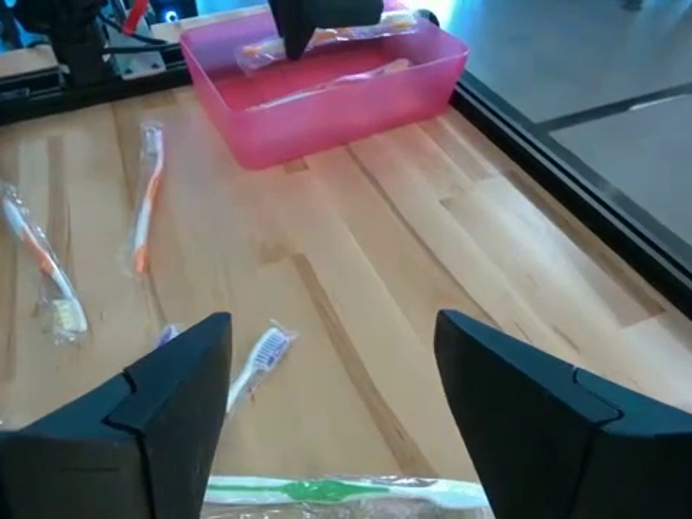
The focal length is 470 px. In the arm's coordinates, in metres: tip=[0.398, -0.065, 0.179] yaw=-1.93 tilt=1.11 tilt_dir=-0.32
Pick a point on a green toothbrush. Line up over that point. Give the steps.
Green toothbrush: pixel (332, 495)
Spot straight below the gripper: below the image
Gap right in the image ≈ -0.007 m
Gap up in the image ≈ 0.019 m
Image right, in the arm's axes = (cos(yaw), sin(yaw)) = (cos(-1.93), sin(-1.93)) = (-0.352, -0.936)
Image up, in the arm's axes = (-sin(yaw), cos(yaw)) = (0.936, -0.352)
Move = gap right * image right + gap up * image up = -0.007 * (-0.352, -0.936) + 0.019 * (0.936, -0.352) = (0.020, 0.000) m
Goal = tip + move = (0.398, -0.065) + (0.020, 0.000) = (0.418, -0.065) m
Distance to move = sqrt(0.020^2 + 0.000^2) = 0.02000 m
Lined up to begin with (within 0.02 m)? 0.02000 >= 0.02, so no
